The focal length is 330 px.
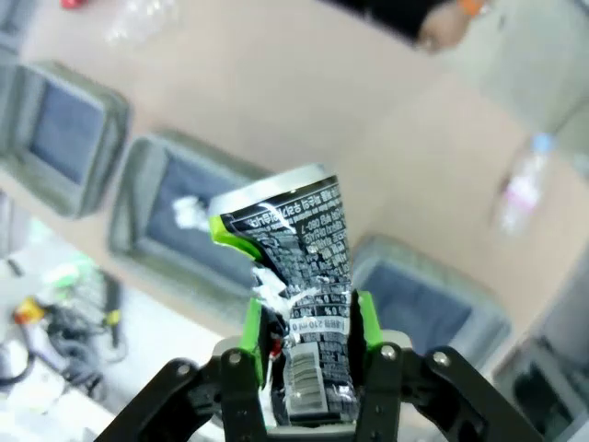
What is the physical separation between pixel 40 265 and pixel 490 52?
5.874 ft

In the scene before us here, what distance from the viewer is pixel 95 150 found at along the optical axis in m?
0.451

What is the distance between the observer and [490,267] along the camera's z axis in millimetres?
492

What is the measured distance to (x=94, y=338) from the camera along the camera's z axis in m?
0.845

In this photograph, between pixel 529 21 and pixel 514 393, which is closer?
pixel 529 21

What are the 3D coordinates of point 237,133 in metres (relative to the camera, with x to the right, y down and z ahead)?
(-0.082, -0.145, 0.492)

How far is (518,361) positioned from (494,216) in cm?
144.1

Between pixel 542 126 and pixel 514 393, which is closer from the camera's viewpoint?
pixel 542 126

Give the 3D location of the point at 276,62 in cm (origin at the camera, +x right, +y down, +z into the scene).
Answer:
(-2.3, -24.6, 45.6)

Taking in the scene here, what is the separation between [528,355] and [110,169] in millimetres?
1874

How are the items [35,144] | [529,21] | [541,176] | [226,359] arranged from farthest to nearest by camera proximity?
[529,21] > [35,144] > [541,176] > [226,359]

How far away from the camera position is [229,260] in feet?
1.794

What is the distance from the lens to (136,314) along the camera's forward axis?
794mm

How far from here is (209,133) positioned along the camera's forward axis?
1.635ft

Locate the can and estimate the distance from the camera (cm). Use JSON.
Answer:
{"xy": [296, 267], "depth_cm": 12.0}

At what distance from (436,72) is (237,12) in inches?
12.38

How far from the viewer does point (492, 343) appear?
46.5cm

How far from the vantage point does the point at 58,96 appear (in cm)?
50.9
